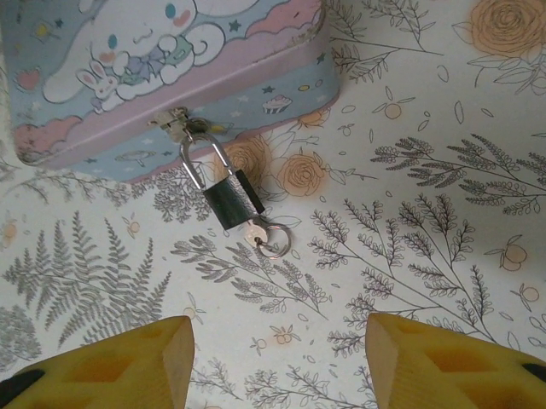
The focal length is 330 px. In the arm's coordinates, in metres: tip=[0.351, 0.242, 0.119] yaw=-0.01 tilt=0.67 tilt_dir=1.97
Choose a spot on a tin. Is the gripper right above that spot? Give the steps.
Tin: pixel (213, 94)
Where the gripper would land: (332, 294)
Error right in the image: about -0.042 m
Error up in the image: about 0.097 m
Image right, in the arm's axes = (cos(yaw), sin(yaw)) = (cos(-0.01), sin(-0.01)) = (1.000, -0.010)
Image up, in the arm's axes = (-sin(yaw), cos(yaw)) = (0.010, 1.000)
Move = error right * image right + error up * image up = -0.042 * (1.000, -0.010) + 0.097 * (0.010, 1.000) = (-0.041, 0.097) m
Goal = tip + move = (0.351, 0.242) + (-0.041, 0.097) = (0.310, 0.339) m
Distance to move = sqrt((-0.041)^2 + 0.097^2) = 0.105 m
Lined up (within 0.02 m)? 0.105 >= 0.02, so no
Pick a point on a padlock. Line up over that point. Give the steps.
Padlock: pixel (229, 201)
Where the gripper would land: (332, 294)
Error right in the image: about -0.054 m
Error up in the image: about 0.053 m
Image right, in the arm's axes = (cos(yaw), sin(yaw)) = (cos(-0.01), sin(-0.01)) = (1.000, -0.010)
Image up, in the arm's axes = (-sin(yaw), cos(yaw)) = (0.010, 1.000)
Move = error right * image right + error up * image up = -0.054 * (1.000, -0.010) + 0.053 * (0.010, 1.000) = (-0.053, 0.054) m
Goal = tip + move = (0.351, 0.242) + (-0.053, 0.054) = (0.298, 0.296) m
Distance to move = sqrt((-0.053)^2 + 0.054^2) = 0.076 m
Lined up before the move (within 0.02 m)? 0.076 >= 0.02, so no
